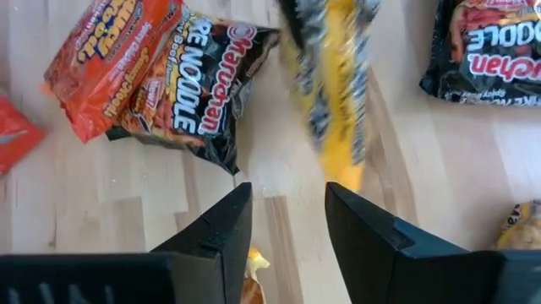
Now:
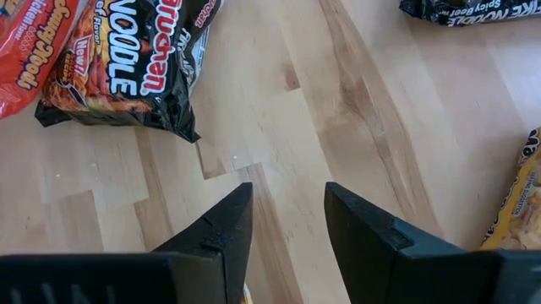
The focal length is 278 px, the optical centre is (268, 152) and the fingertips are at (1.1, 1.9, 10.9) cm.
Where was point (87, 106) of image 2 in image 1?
[150, 132]
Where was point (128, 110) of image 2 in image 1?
[185, 142]
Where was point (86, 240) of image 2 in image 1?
[132, 237]
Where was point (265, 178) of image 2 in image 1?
[287, 209]
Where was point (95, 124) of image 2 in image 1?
[151, 144]
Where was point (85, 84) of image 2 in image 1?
[153, 116]
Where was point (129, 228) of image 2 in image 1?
[168, 233]
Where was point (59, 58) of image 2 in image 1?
[134, 92]
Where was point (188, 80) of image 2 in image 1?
[236, 123]
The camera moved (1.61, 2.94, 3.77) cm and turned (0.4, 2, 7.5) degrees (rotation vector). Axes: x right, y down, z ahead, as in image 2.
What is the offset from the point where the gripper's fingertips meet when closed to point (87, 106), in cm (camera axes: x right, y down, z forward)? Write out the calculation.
Same point in image 1: (150, 132)
Lens distortion: small
With the camera's turn undone = (150, 132) rotated by (-0.4, -2, -7.5) degrees = (137, 150)
Parallax in x = 137 - 87 = 50 px
Pixels from centre = 137 - 268 = -131 px
Depth = (focal length * move right - pixels from centre * move ahead) / parallax = (278 * 1.61 - (-131) * 3.77) / 50 = (447.58 - (-493.87)) / 50 = 941.45 / 50 = 18.8 cm
Right of the camera ~ -12.4 cm
Down from the camera ~ -3.2 cm
From the fingertips = (right, down, depth) - fingertips = (-12.4, -3.2, 18.8) - (1.1, 1.9, 10.9) = (-13.5, -5.1, 7.9) cm
Between the fingers? no
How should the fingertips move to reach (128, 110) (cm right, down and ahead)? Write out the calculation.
Same point in image 1: (185, 142)
Lens distortion: small
With the camera's turn undone = (185, 142) rotated by (-0.4, -2, -7.5) degrees = (174, 156)
Parallax in x = 174 - 128 = 46 px
Pixels from centre = 174 - 268 = -94 px
Depth = (focal length * move right - pixels from centre * move ahead) / parallax = (278 * 1.61 - (-94) * 3.77) / 46 = (447.58 - (-354.38)) / 46 = 801.96 / 46 = 17.4 cm
Right of the camera = (x - centre x) * depth / focal length = (128 - 268) * 17.4 / 278 = -8.8 cm
Down from the camera = (y - centre y) * depth / focal length = (110 - 152) * 17.4 / 278 = -2.6 cm
From the fingertips = (right, down, depth) - fingertips = (-8.8, -2.6, 17.4) - (1.1, 1.9, 10.9) = (-9.9, -4.5, 6.5) cm
Between the fingers? no
